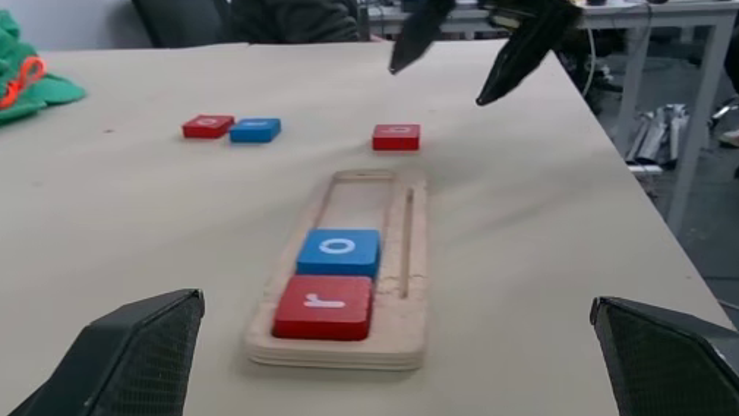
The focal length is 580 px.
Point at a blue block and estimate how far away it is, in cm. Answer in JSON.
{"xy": [332, 252], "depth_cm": 21.9}
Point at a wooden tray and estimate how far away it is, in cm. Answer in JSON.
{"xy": [391, 199], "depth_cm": 27.5}
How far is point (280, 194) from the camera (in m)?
0.304
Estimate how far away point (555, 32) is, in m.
0.325
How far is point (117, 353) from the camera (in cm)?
6.9
